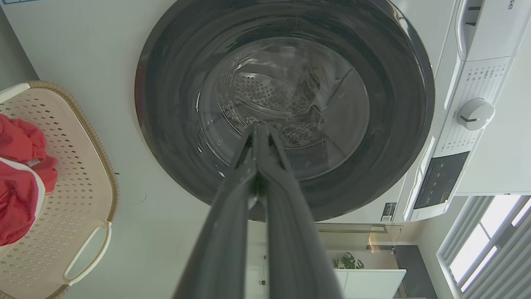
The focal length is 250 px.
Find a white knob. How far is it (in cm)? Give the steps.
Location: (474, 112)
Edges: (465, 127), (485, 100)
Apparent size = √((485 − 465)² + (127 − 100)²) = 34 px
Physical size ≈ 5.5 cm
Depth = focal length × physical size / apparent size = 250 × 5.5 / 34 = 40.4 cm
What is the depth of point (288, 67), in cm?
44.6
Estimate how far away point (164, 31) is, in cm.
37.8
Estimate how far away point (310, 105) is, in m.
0.481
